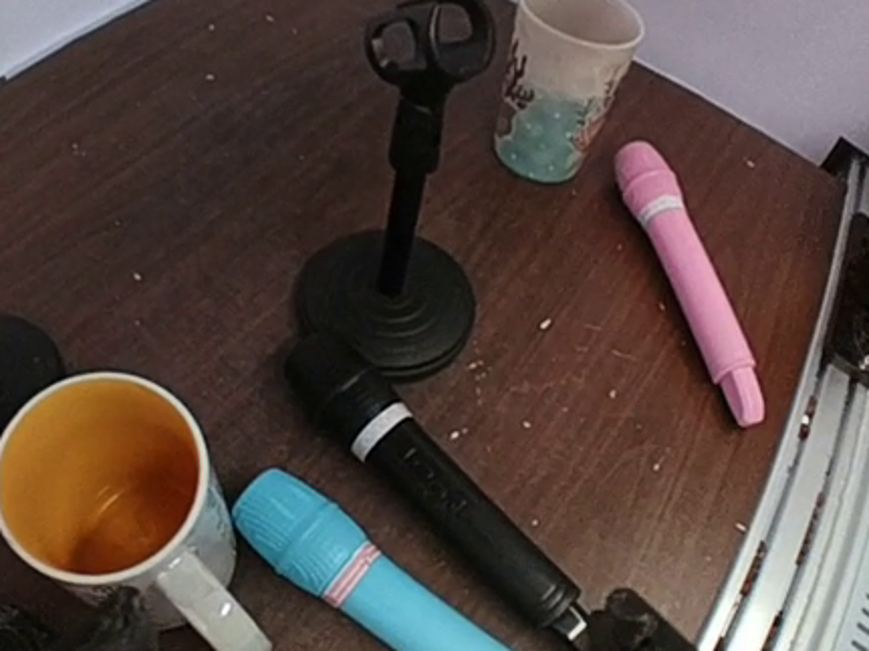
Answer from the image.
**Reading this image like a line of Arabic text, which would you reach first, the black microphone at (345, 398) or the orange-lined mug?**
the black microphone

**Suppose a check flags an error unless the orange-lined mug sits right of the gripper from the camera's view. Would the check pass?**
no

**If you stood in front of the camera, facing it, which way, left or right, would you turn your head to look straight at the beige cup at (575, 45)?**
left

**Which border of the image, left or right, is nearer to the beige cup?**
right

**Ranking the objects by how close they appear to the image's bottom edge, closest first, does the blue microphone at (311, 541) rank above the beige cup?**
yes

